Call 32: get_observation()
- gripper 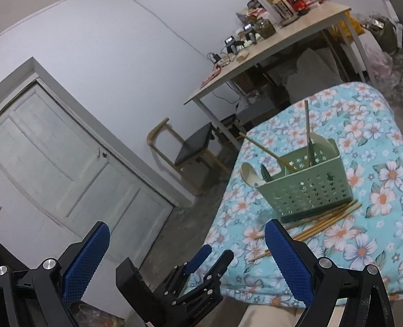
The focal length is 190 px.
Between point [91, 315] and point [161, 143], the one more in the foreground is point [91, 315].
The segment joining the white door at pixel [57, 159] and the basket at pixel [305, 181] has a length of 169.3 cm.
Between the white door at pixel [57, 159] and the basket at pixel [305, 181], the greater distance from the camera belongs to the white door.
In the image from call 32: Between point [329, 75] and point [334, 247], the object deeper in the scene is point [329, 75].
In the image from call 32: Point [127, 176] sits 168.5 cm from the camera.
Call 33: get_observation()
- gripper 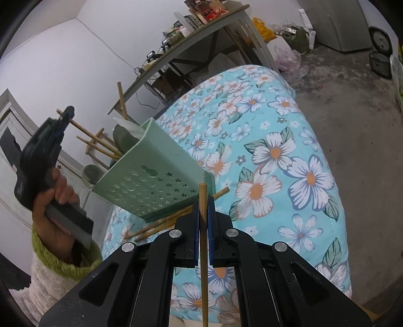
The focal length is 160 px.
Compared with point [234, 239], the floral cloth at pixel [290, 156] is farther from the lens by 11.3 cm.
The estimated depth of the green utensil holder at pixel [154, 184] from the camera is 20.8 cm.
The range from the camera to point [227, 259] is 6.1 cm.
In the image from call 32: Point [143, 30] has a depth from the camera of 181.4 cm.
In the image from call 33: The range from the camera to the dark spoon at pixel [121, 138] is 17.5 cm.
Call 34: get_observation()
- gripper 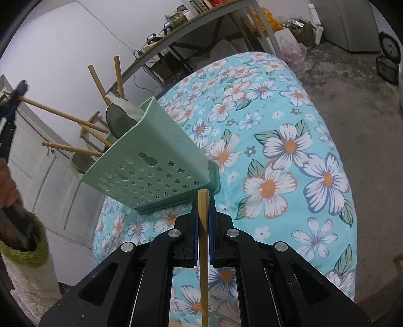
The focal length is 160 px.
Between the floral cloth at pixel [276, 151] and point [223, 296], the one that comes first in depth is point [223, 296].
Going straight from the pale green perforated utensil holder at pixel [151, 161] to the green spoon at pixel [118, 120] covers 5.7 cm.
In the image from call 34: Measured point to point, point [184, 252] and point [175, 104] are 46.3 cm apart.
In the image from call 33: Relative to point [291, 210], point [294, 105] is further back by 9.6 cm.
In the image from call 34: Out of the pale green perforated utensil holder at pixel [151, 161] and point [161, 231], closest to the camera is the pale green perforated utensil holder at pixel [151, 161].
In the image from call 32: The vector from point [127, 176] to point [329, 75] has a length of 191.4 cm.
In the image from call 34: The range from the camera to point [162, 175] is 18.0 cm.
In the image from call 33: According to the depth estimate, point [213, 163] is 27.4 cm from the camera.
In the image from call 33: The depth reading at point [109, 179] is 19.7 cm.
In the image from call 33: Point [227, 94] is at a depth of 38.5 cm.
